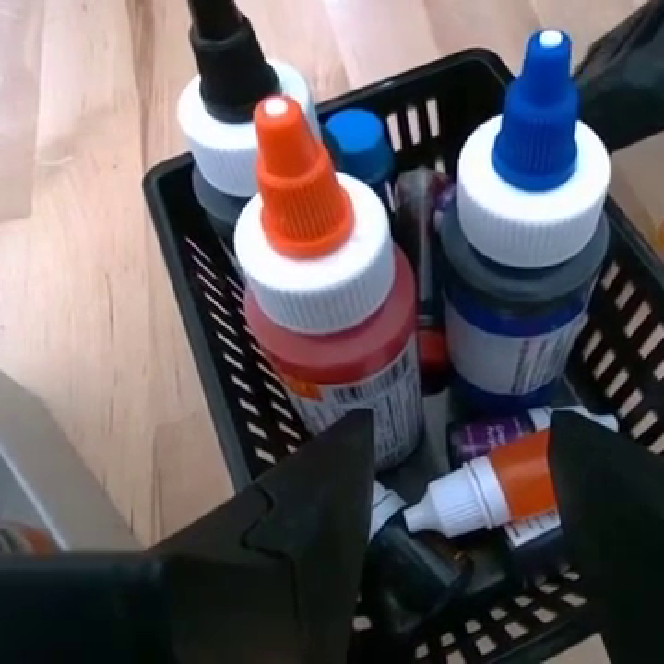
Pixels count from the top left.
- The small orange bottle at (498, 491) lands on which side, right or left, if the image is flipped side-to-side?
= left
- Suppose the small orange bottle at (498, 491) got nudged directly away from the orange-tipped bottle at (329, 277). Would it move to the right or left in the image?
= right
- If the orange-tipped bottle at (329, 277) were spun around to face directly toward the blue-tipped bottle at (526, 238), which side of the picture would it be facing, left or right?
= right
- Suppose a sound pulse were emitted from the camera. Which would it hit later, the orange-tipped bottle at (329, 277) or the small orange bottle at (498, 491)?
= the small orange bottle
